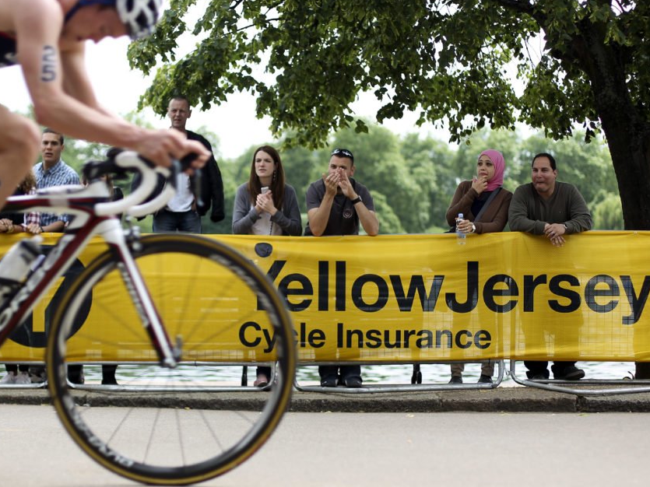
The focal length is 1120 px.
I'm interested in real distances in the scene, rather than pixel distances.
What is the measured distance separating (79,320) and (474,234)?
5202 mm

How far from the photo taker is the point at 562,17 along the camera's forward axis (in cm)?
1313

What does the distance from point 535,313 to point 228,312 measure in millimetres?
4359

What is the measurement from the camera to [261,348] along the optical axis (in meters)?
8.76

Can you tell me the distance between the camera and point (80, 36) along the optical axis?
171 inches

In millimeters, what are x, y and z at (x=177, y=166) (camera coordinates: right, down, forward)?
(-564, -297, 4266)

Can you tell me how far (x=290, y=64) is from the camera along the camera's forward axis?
17148 millimetres

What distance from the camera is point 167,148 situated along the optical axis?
13.8 ft

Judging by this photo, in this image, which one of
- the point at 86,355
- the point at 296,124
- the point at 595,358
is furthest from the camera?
the point at 296,124

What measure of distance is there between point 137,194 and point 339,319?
493 cm

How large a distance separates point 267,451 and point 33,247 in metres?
1.96

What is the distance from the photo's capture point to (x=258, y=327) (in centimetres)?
604

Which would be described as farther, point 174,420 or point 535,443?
point 535,443

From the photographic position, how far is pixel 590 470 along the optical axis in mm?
5376

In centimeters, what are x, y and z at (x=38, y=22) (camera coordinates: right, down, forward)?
(-104, -80, 402)

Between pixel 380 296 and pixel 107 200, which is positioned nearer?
pixel 107 200

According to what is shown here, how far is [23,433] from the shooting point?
21.7 ft

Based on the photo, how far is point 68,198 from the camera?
4.43 m

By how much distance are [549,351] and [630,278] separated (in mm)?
918

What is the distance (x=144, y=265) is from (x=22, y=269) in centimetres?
49

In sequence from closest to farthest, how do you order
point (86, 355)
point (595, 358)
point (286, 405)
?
point (286, 405) → point (86, 355) → point (595, 358)

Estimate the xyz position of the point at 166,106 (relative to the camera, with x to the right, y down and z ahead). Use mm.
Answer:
(-2626, -2272, 18392)

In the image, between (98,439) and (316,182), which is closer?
(98,439)
